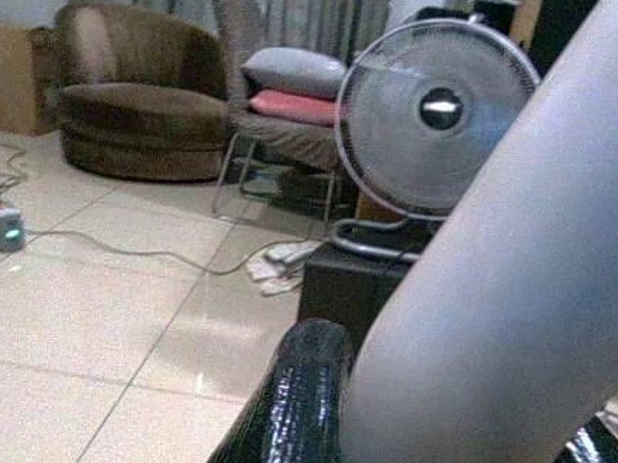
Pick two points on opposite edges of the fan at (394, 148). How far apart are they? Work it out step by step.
Actual size: about 51.1 cm
Endpoints: (332, 241), (479, 24)
Apparent size = sqrt((479 - 332)^2 + (241 - 24)^2) = 262 px
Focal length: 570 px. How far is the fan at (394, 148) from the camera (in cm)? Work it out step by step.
Distance from the camera = focal length * actual size / apparent size = 570 * 51.1 / 262 = 111.2 cm
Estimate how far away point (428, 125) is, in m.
1.095
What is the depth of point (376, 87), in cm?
111.9
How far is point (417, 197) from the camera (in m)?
1.122
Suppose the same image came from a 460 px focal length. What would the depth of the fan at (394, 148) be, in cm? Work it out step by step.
Distance from the camera = focal length * actual size / apparent size = 460 * 51.1 / 262 = 89.7 cm
